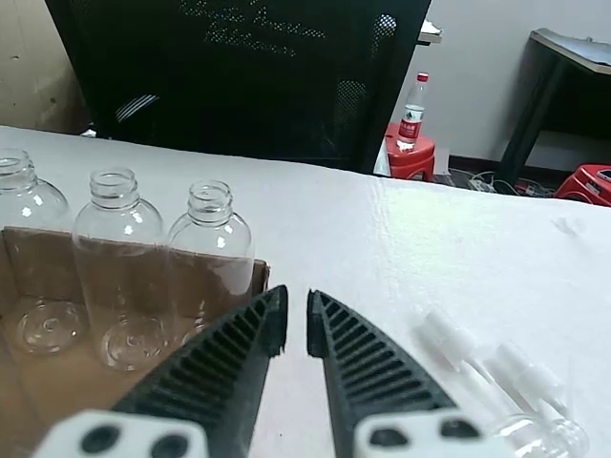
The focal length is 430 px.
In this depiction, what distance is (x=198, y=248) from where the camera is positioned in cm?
20.3

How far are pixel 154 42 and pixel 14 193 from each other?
405 millimetres

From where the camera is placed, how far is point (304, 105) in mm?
573

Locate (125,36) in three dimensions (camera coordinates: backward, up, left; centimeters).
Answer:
(-54.7, 23.5, 22.0)

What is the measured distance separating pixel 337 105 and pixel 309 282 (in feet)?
1.042

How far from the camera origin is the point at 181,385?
89 millimetres

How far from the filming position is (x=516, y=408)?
270 mm

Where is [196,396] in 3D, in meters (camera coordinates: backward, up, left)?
(-0.086, -0.034, 0.021)

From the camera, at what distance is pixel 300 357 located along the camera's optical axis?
0.913ft

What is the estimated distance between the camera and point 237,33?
1.727ft

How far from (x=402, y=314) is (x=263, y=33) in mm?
379

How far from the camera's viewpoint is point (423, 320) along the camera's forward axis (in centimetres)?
31.3

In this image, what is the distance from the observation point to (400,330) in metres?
0.302

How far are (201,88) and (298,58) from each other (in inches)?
5.40

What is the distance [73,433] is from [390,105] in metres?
0.538

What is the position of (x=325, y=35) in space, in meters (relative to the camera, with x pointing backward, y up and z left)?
(-0.515, 0.223, -0.029)

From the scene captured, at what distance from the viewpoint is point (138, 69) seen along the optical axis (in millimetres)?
571
